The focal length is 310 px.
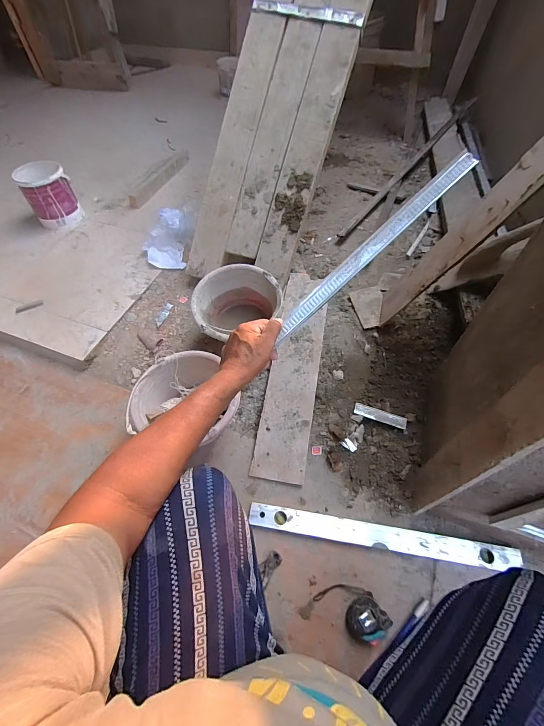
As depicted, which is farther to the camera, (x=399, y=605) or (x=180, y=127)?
(x=180, y=127)

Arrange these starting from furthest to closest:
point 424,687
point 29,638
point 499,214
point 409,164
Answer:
point 409,164
point 499,214
point 424,687
point 29,638

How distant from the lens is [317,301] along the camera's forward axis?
538mm

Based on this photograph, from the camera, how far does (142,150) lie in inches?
65.90

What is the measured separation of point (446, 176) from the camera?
1.638 ft

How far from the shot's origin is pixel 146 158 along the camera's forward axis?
1628 mm

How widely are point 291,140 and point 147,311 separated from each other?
71.5cm

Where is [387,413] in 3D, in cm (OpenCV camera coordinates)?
(30.5, 13.3, 82.6)

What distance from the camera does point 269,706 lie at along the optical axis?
0.825ft

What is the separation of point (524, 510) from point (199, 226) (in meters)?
1.102

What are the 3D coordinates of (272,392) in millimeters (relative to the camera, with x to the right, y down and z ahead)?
(2, 80, 864)

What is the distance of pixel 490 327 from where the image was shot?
589mm

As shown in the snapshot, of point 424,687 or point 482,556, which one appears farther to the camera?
point 482,556

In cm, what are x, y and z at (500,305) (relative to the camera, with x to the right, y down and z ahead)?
(41.5, -10.5, 57.1)

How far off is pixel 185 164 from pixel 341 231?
0.913 metres

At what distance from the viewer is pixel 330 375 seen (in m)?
0.882

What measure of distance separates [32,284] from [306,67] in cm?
116.4

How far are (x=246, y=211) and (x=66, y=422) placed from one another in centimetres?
83.8

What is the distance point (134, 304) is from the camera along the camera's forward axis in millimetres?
1079

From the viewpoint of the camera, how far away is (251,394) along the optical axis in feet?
2.965

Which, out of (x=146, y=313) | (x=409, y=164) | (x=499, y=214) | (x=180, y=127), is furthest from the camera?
(x=180, y=127)

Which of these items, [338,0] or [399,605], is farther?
[338,0]

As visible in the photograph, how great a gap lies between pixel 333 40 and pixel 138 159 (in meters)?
1.119
